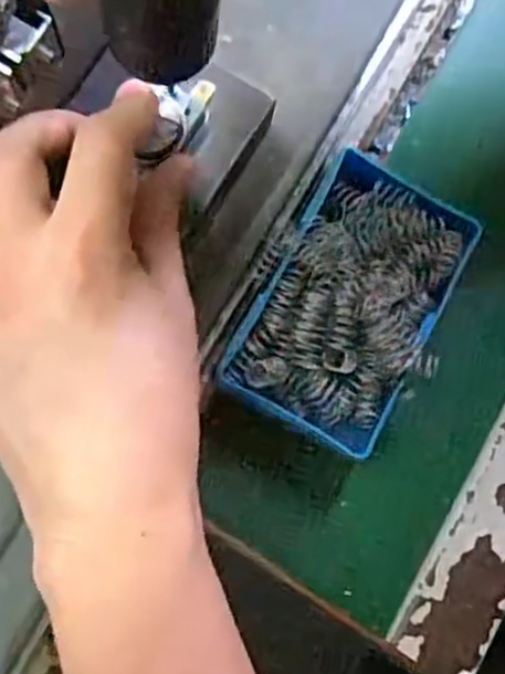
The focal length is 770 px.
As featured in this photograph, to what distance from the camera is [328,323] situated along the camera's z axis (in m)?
0.310

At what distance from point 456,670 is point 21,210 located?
255 millimetres

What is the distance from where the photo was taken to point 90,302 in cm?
22.1

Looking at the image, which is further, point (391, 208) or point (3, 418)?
point (391, 208)

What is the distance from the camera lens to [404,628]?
32.5 cm

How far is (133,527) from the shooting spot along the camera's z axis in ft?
0.730

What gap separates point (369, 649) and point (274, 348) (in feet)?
0.426

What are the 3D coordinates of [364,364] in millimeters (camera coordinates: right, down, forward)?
(46, 11, 314)

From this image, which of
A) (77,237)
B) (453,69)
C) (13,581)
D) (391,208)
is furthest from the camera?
(453,69)

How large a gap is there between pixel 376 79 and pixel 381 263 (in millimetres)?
99

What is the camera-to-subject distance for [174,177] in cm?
27.4

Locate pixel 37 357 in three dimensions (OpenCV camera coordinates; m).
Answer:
(-0.063, 0.006, 0.221)

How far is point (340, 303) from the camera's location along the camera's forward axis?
31.2 centimetres

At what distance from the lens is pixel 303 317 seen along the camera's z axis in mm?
309

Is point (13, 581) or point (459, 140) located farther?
point (459, 140)

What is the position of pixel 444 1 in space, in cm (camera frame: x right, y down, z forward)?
(9.2, -16.0, 36.6)

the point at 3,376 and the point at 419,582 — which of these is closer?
the point at 3,376

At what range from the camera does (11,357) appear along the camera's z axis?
0.226m

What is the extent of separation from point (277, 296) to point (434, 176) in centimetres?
19.1

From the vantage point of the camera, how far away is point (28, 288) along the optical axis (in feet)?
0.733

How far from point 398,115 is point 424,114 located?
6.5 centimetres

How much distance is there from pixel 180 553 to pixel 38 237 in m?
0.102

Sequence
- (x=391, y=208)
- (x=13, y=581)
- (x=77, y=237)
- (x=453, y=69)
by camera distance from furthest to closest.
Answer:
(x=453, y=69) → (x=391, y=208) → (x=13, y=581) → (x=77, y=237)
